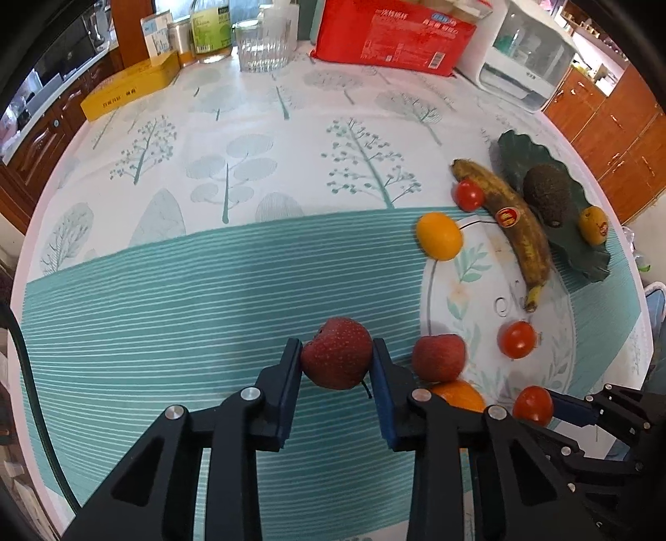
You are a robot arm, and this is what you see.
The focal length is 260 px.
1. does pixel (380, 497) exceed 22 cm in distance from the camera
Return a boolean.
false
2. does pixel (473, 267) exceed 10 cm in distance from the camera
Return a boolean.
true
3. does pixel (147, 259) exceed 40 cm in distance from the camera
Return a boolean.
false
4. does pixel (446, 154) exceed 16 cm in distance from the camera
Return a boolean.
true
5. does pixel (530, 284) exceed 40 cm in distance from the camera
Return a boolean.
false
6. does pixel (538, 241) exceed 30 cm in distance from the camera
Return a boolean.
false
